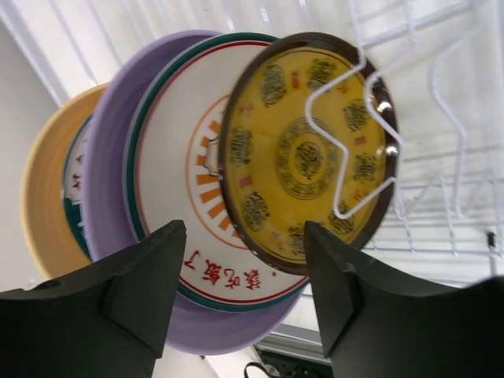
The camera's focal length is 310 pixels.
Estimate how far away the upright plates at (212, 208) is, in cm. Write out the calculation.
Real size ≈ 15.9 cm
Opposite edges: (191, 48), (226, 310)
Size in the image = sqrt((226 - 191)^2 + (310 - 48)^2) = 264 px
Depth = focal length * real size / size in the image = 310 * 15.9 / 264 = 18.7 cm
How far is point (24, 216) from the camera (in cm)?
19.0
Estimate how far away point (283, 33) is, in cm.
24.6
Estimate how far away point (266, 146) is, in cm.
19.0
